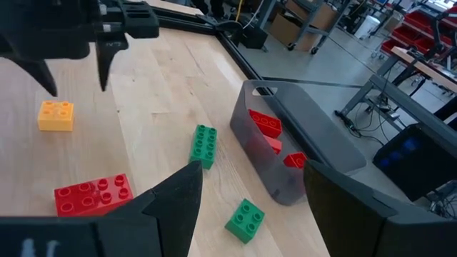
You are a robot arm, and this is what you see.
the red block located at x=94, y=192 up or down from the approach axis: down
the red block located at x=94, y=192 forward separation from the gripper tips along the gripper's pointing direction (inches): 3.7
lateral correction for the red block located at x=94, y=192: left
